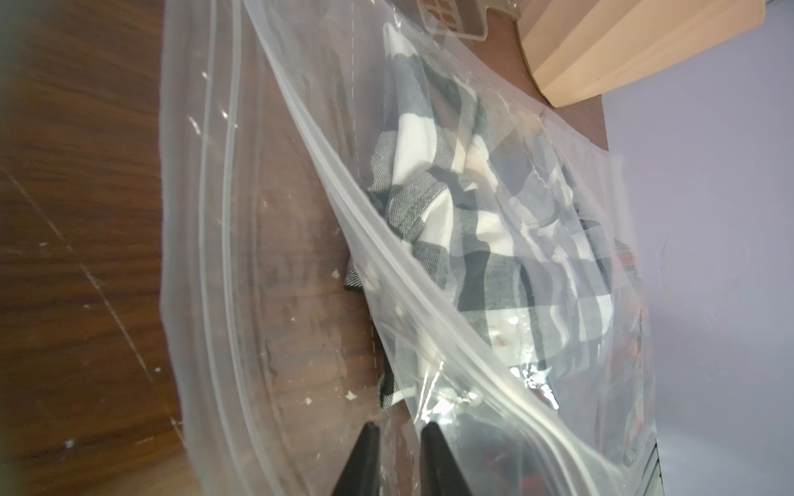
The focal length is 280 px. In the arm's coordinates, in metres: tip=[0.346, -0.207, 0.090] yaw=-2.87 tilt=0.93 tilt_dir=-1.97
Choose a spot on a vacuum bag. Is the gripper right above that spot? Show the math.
Vacuum bag: pixel (280, 215)
Spot straight below the gripper: (315, 380)
Error right in the picture ≈ -0.025 m
Error up in the picture ≈ 0.078 m
Picture right, in the arm's axes = (cos(yaw), sin(yaw)) = (cos(-2.87), sin(-2.87)) = (-0.963, -0.268)
Picture up, in the arm's axes = (-sin(yaw), cos(yaw)) = (0.268, -0.963)
Move = error right × picture right + error up × picture up = -0.025 × (-0.963, -0.268) + 0.078 × (0.268, -0.963) = (0.045, -0.068) m
Goal = tip + move = (0.346, -0.207) + (0.045, -0.068) = (0.391, -0.275) m
Length of the move = √(0.045² + (-0.068)²) = 0.082 m
Lined up (within 0.02 m)? 0.082 ≥ 0.02, so no
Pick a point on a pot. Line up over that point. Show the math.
Pot: pixel (623, 43)
Spot straight below the gripper: (315, 380)
Error right in the picture ≈ 0.250 m
Error up in the picture ≈ 0.276 m
Picture right, in the arm's axes = (cos(yaw), sin(yaw)) = (cos(-2.87), sin(-2.87)) = (-0.963, -0.268)
Picture up, in the arm's axes = (-sin(yaw), cos(yaw)) = (0.268, -0.963)
Move = error right × picture right + error up × picture up = 0.250 × (-0.963, -0.268) + 0.276 × (0.268, -0.963) = (-0.167, -0.333) m
Goal = tip + move = (0.346, -0.207) + (-0.167, -0.333) = (0.179, -0.540) m
Length of the move = √((-0.167)² + (-0.333)²) = 0.373 m
Already lined up (within 0.02 m)? 0.373 ≥ 0.02, so no
